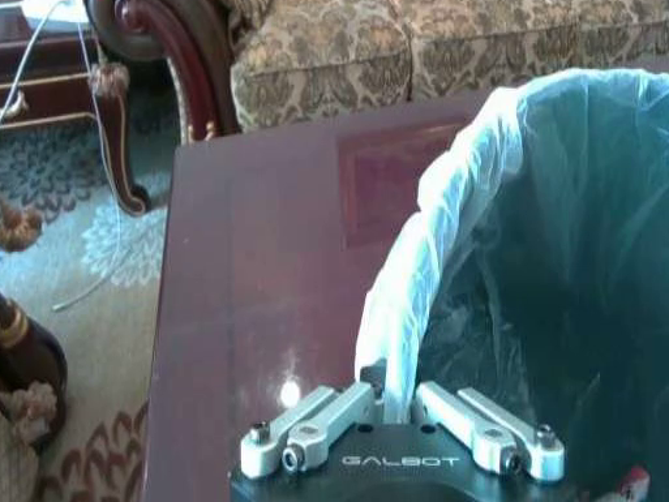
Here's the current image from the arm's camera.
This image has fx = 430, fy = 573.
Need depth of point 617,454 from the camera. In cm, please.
31.4 cm from the camera.
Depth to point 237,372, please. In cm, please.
That's 55.2 cm.
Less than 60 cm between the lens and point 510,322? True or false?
True
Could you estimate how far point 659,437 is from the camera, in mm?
The depth is 293 mm.
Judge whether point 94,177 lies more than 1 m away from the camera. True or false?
True
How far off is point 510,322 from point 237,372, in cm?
It comes to 35.3 cm.
